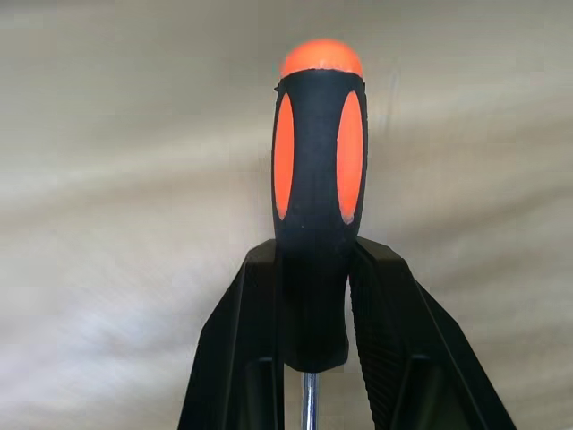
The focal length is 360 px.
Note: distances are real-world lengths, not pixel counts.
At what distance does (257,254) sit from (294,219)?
0.040ft

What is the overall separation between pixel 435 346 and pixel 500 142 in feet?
0.381

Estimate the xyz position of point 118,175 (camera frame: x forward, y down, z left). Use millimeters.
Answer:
(142, -17, 68)

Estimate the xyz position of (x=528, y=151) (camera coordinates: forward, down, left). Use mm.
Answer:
(143, -27, -100)

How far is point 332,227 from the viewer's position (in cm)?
8.1

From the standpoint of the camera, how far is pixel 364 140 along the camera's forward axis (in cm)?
8.3

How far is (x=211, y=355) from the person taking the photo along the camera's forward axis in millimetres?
61

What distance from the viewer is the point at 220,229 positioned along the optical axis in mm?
138

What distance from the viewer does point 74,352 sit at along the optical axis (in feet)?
0.414

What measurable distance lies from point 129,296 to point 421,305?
10.7 centimetres

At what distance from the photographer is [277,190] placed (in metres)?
0.086

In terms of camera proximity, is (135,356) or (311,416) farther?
(135,356)

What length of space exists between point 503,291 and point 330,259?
0.284ft

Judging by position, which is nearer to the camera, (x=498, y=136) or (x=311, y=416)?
(x=311, y=416)

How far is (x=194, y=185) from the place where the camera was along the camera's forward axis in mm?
142

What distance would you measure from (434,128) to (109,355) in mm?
153

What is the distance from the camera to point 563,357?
4.91 inches

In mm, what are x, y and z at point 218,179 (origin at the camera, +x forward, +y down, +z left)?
(142, -15, 27)

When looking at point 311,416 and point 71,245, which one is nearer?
point 311,416

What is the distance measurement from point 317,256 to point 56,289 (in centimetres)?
10.8

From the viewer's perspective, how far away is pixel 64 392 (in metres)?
0.124
